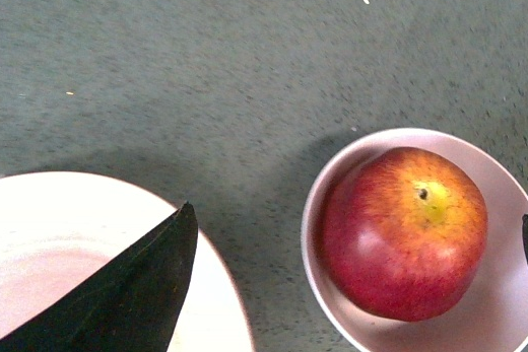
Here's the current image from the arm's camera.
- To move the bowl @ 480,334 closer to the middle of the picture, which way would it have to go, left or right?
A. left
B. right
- A
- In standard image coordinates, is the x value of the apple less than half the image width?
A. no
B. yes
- A
